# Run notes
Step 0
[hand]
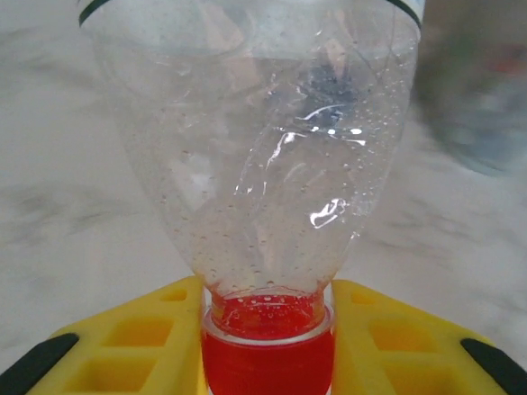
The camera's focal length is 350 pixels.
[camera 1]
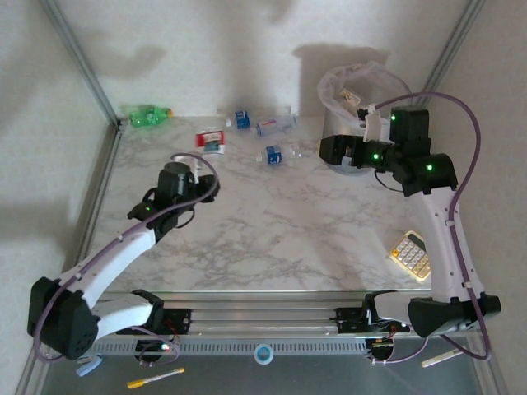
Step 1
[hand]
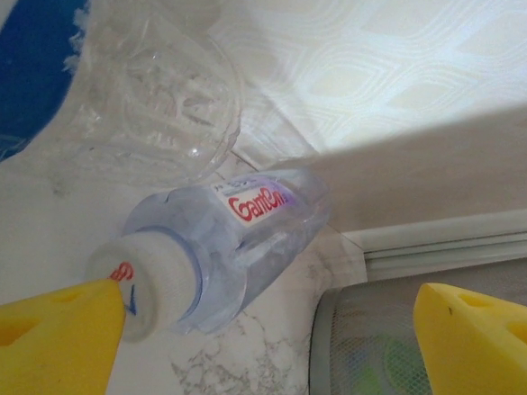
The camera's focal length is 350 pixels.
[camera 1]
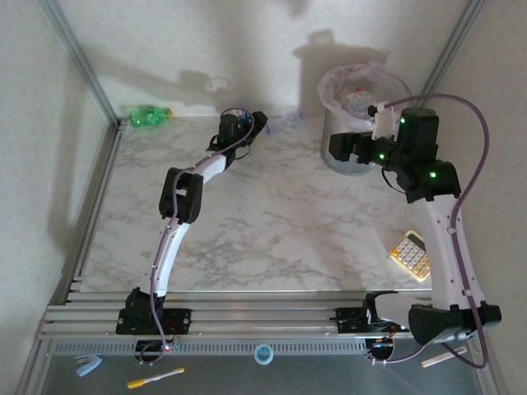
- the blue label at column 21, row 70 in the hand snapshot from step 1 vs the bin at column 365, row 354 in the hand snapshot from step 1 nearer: blue label
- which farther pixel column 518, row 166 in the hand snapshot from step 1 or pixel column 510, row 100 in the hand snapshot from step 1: pixel column 518, row 166 in the hand snapshot from step 1
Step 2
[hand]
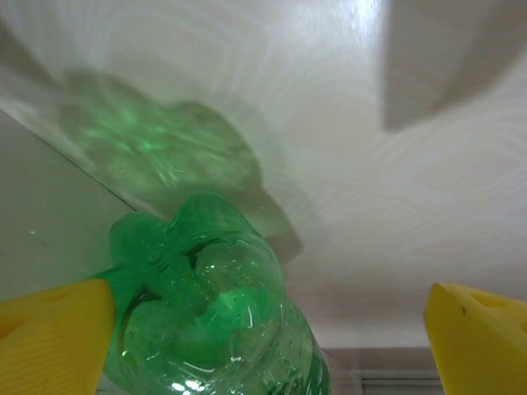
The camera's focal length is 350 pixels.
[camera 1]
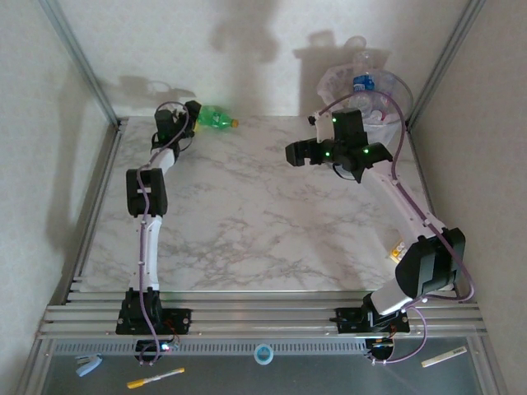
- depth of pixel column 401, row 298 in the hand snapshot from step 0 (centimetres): 35.6
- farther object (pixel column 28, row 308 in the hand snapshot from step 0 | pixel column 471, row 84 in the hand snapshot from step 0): pixel column 471, row 84 in the hand snapshot from step 0
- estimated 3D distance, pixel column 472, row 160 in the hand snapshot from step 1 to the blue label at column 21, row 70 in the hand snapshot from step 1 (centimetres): 30.0
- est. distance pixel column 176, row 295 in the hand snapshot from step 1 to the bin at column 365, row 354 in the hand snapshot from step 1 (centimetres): 23.8
